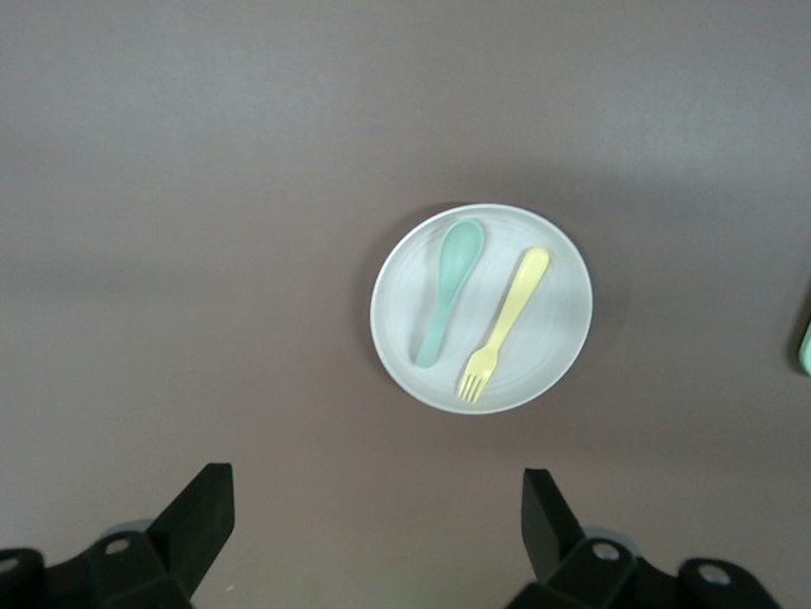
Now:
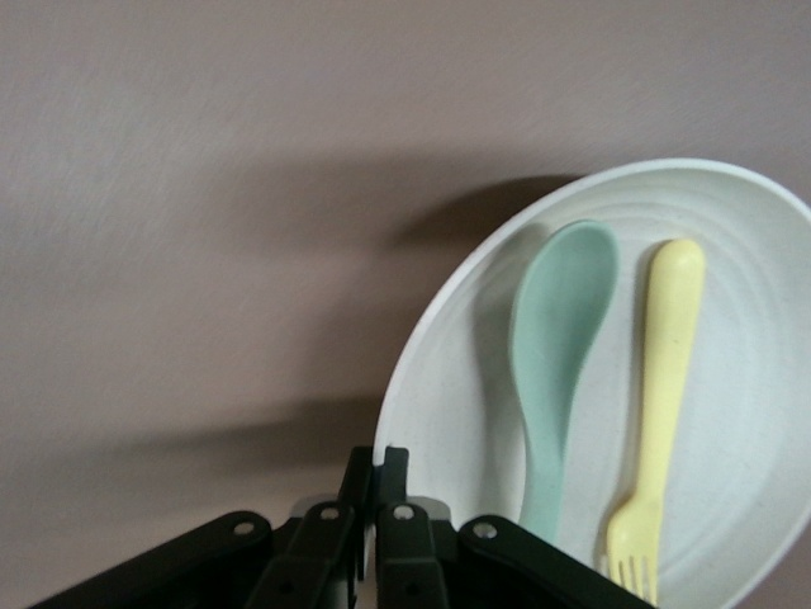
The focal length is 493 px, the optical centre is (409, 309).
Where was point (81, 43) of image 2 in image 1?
[334, 103]
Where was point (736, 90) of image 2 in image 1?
[585, 147]
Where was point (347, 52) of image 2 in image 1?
[424, 115]
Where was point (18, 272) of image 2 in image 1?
[295, 179]
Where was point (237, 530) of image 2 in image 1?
on the gripper
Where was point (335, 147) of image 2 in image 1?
[414, 150]
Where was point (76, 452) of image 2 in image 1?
[299, 251]
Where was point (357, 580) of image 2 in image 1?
on the gripper
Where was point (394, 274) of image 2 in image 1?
[429, 202]
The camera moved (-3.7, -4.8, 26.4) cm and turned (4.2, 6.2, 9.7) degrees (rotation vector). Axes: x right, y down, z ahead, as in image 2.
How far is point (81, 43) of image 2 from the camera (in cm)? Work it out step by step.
In image 1: (334, 103)
Lens distortion: small
With the camera's turn undone = (334, 103) rotated by (-4.2, -6.2, -9.7) degrees = (250, 159)
Shift in x = 250 - 81 = 169 px
Pixels from centre = 250 - 409 = -159 px
Depth = (focal length * move right - pixels from centre * move ahead) / shift = (493 * (-3.7) - (-159) * 26.4) / 169 = (-1824.1 - (-4197.6)) / 169 = 2373.5 / 169 = 14.0 cm
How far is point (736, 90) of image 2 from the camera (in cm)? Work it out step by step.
In image 1: (585, 147)
Lens distortion: small
With the camera's turn undone = (585, 147) rotated by (-4.2, -6.2, -9.7) degrees = (499, 169)
Shift in x = 499 - 736 = -237 px
Pixels from centre = 499 - 409 = 90 px
Depth = (focal length * move right - pixels from centre * move ahead) / shift = (493 * (-3.7) - 90 * 26.4) / (-237) = (-1824.1 - 2376) / (-237) = -4200.1 / (-237) = 17.7 cm
